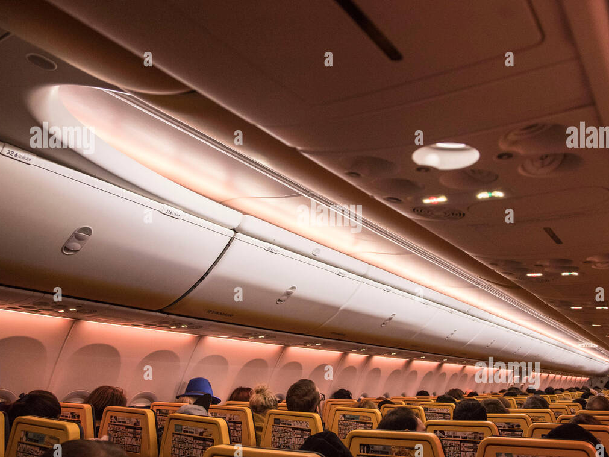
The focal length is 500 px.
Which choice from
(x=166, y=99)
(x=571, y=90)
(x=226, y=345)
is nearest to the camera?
(x=571, y=90)

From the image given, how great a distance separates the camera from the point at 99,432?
416cm

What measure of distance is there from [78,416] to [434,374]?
16879mm

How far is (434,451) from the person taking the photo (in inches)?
101

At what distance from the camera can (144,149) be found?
501 cm

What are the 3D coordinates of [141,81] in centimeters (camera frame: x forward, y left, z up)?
(313, 99, 89)

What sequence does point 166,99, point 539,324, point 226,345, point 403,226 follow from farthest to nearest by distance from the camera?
point 539,324 → point 226,345 → point 403,226 → point 166,99

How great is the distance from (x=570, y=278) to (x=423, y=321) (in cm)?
470

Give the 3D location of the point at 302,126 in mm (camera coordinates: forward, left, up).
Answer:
(3072, 11, 623)

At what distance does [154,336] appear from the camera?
951 centimetres

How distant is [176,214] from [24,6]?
10.5 ft

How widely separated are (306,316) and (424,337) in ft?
17.2

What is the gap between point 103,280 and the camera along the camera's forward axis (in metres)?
5.75

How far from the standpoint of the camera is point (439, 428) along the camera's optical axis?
3.83 metres

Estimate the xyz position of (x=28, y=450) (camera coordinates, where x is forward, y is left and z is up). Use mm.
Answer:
(2911, 1587, -1282)

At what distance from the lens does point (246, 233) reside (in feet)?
21.4

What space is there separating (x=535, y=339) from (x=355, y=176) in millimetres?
18574

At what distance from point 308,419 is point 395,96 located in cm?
275

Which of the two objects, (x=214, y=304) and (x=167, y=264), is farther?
(x=214, y=304)

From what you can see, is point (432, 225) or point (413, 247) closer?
point (432, 225)

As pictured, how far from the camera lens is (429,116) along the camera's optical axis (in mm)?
2836

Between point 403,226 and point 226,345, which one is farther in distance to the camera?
point 226,345

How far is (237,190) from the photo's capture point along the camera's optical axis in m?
5.78
